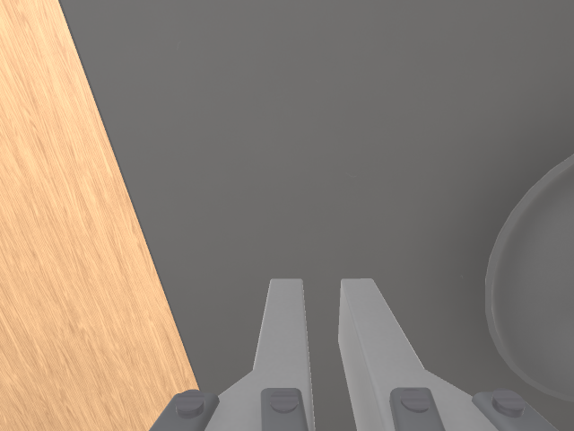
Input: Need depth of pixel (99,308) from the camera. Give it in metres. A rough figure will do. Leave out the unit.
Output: 1.08
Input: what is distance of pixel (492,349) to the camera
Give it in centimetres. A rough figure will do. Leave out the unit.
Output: 21
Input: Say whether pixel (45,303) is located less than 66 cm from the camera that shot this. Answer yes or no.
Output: No
